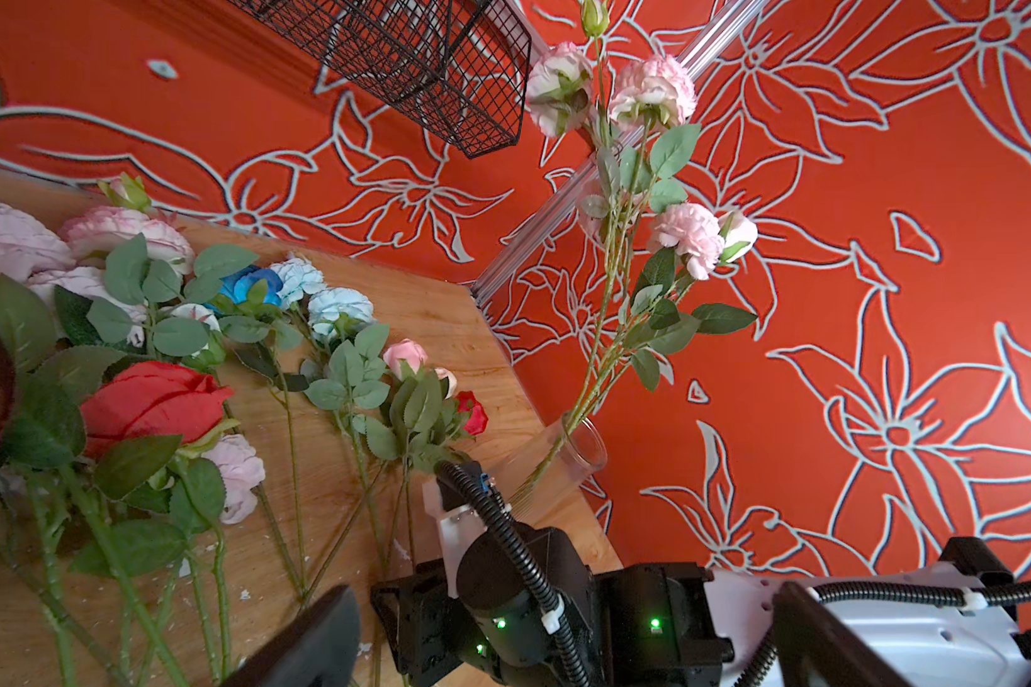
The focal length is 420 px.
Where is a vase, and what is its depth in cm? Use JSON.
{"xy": [559, 454], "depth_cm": 43.4}
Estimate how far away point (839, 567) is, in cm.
63.9
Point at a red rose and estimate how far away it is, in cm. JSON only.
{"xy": [160, 399], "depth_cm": 27.5}
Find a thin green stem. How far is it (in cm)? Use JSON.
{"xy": [85, 501], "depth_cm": 24.5}
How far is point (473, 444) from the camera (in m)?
0.622
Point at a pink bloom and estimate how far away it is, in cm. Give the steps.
Location: (685, 226)
Edges: (666, 209), (718, 260)
Size in pixels = sqrt((718 - 666)^2 + (260 - 209)^2) = 73 px
Real size: about 6.7 cm
Depth = focal length * real size / size in pixels = 420 * 6.7 / 73 = 38.5 cm
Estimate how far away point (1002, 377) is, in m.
0.553
